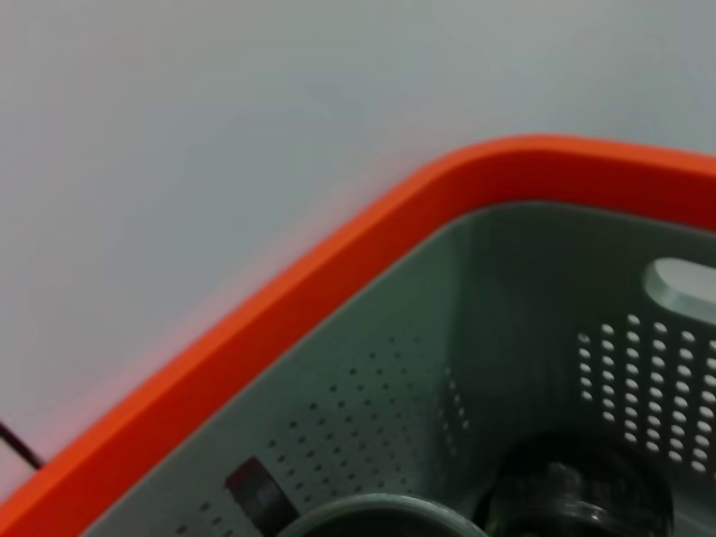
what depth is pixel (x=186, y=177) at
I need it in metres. 0.198 m.
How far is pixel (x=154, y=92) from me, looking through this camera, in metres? 0.183 m.
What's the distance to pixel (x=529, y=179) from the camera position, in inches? 9.7 in.
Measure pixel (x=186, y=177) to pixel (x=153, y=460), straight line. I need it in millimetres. 88 mm.
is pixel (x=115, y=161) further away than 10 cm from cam Yes.
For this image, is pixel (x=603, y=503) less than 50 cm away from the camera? Yes.
